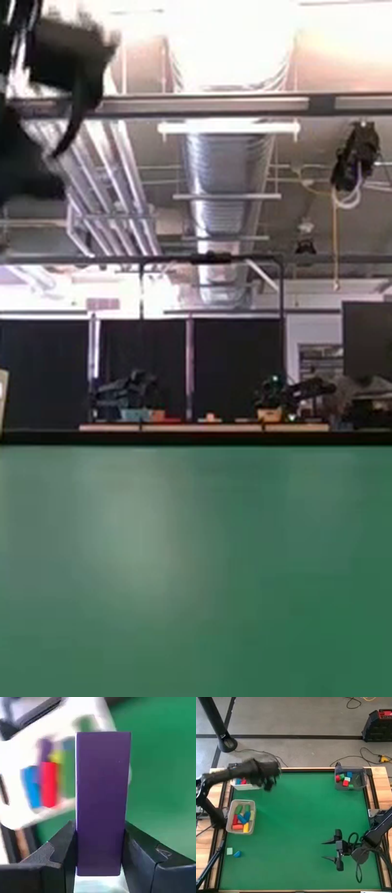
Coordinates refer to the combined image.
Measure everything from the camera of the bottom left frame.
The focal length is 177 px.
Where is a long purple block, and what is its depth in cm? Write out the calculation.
Location: (103, 790)
Endpoints: (103, 732), (103, 875)
Apparent size = 875 - 732 = 143 px
True size ≈ 7.5 cm
Distance from the camera = focal length * true size / apparent size = 177 * 7.5 / 143 = 9.3 cm
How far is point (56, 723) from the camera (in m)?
0.29
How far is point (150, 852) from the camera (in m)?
0.07
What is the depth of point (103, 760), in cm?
8.2
